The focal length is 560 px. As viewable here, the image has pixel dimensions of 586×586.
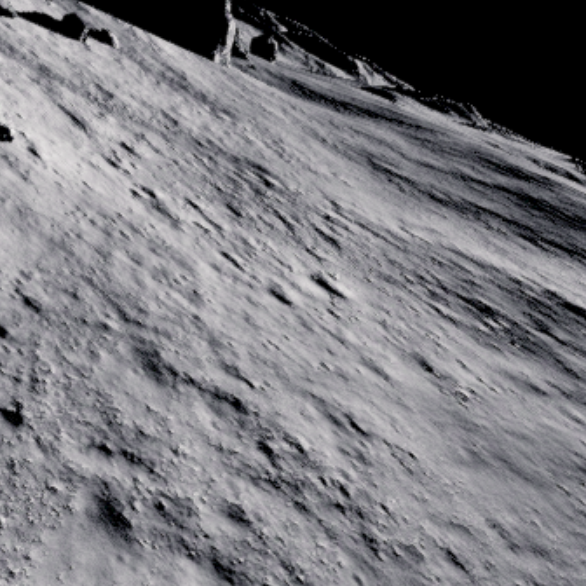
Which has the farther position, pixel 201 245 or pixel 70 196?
pixel 201 245

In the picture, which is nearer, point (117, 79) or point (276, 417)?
point (276, 417)

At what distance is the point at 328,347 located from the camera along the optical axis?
50.3 feet

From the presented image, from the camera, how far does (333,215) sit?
2989cm

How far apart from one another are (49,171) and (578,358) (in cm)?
2142

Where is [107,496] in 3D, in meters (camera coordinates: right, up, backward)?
(-2.66, -2.92, -7.70)

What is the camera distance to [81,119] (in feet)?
77.1

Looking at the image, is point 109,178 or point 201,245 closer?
point 201,245

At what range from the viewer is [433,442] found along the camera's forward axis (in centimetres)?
1304

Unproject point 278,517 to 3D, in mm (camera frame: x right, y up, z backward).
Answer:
(-246, -3701, -8713)

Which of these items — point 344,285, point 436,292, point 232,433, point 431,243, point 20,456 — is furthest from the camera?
point 431,243

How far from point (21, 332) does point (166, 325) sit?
320 cm

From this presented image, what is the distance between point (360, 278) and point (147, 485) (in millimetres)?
15256

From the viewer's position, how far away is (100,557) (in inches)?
267

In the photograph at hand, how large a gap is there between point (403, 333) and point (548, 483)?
6998mm

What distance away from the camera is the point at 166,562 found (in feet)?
23.3

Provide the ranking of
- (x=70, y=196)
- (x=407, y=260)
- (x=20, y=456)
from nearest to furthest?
1. (x=20, y=456)
2. (x=70, y=196)
3. (x=407, y=260)

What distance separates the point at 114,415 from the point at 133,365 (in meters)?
1.64

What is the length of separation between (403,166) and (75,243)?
4549 cm

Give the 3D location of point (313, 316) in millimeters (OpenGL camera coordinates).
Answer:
(620, -792, -16810)

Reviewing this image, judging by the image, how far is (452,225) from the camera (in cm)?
4052

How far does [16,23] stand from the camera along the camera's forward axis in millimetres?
31774

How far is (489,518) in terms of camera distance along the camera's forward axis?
11056 mm
